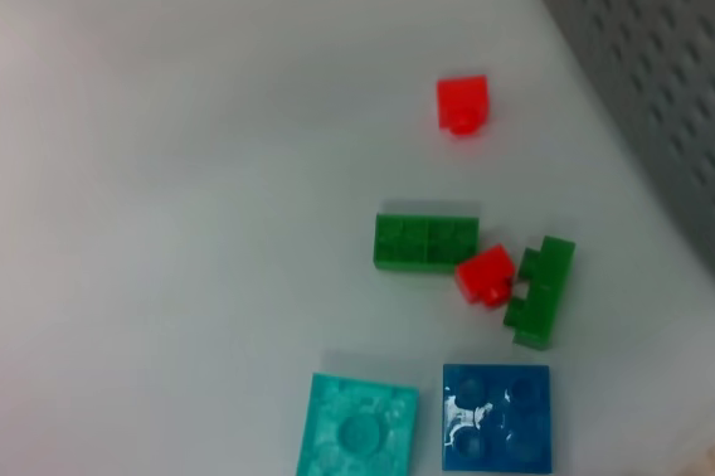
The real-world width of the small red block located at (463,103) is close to 16 millimetres.
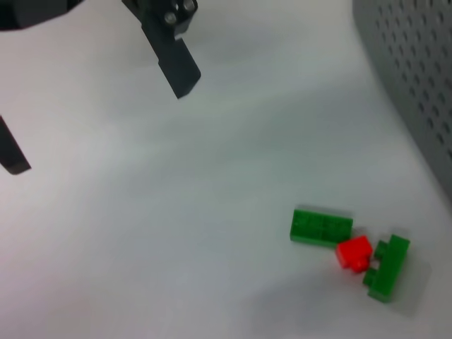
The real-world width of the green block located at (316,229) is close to 17 millimetres.
